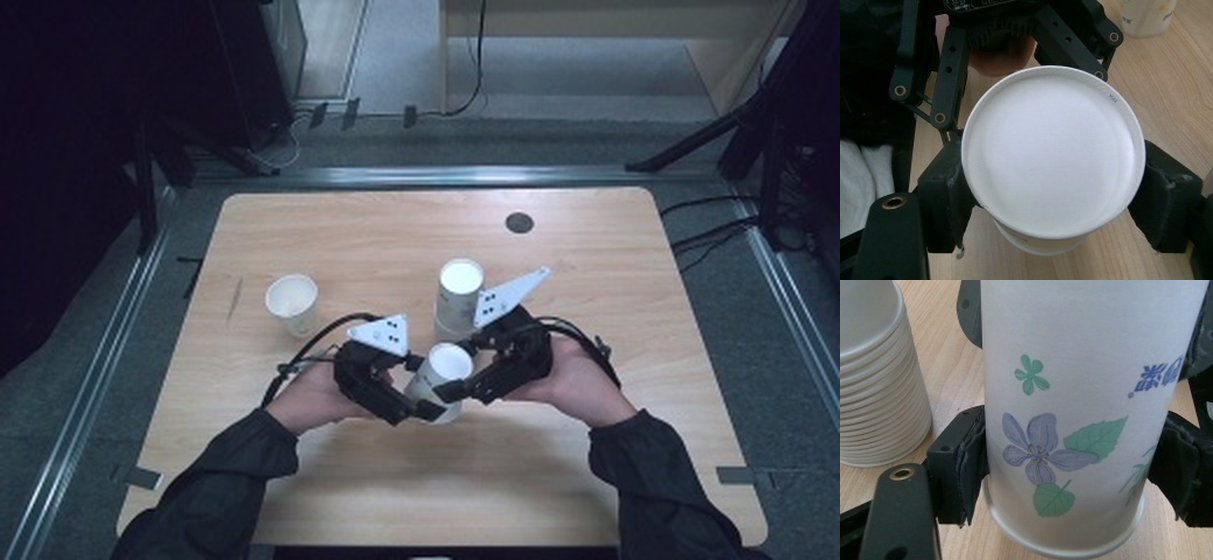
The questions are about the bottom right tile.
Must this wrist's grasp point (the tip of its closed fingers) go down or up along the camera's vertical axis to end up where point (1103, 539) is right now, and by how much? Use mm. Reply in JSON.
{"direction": "down", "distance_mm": 34}

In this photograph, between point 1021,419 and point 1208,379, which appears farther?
point 1208,379

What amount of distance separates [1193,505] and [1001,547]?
120 millimetres

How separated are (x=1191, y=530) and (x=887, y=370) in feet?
0.73

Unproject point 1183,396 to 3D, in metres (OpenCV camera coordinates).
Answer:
(0.164, -0.025, 0.254)

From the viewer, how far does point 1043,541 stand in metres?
0.09

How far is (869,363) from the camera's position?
10.9 centimetres

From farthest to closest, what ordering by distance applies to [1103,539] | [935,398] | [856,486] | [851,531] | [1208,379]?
[1208,379] → [935,398] → [856,486] → [1103,539] → [851,531]

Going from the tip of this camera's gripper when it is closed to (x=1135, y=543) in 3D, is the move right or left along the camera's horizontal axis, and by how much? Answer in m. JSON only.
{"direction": "right", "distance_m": 0.060}

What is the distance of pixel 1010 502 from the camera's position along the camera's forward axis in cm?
8.5

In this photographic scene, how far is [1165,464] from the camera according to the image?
8.2 cm

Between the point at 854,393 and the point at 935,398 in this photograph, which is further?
the point at 935,398

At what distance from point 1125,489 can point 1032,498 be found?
0.094 feet

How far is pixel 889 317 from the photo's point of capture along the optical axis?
0.11 meters

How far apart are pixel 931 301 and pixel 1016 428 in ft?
0.83

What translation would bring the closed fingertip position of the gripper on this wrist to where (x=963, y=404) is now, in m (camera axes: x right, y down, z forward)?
(-0.066, -0.020, 0.094)

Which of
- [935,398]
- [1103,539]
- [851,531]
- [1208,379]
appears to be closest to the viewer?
[851,531]

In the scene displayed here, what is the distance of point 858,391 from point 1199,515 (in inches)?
5.42

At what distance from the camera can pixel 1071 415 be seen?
61 millimetres

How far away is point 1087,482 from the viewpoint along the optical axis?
7.1 cm

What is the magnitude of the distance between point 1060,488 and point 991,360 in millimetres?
41

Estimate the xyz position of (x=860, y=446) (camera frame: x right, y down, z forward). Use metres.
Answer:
(-0.094, 0.015, 0.147)

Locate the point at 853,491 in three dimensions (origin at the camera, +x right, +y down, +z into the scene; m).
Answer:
(-0.107, 0.044, 0.161)

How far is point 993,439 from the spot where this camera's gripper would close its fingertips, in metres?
0.04

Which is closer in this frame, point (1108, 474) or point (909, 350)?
point (1108, 474)

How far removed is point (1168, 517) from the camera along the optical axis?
18.3 cm

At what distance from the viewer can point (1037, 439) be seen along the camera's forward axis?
0.07m
